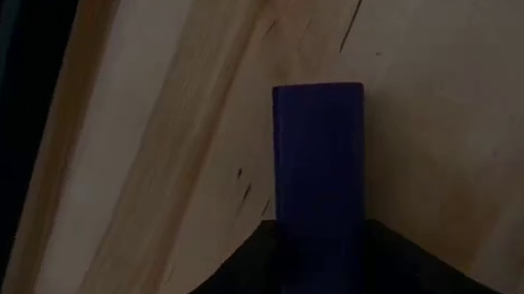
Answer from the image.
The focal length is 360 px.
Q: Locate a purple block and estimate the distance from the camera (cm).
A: 318,195, 9.0 centimeters
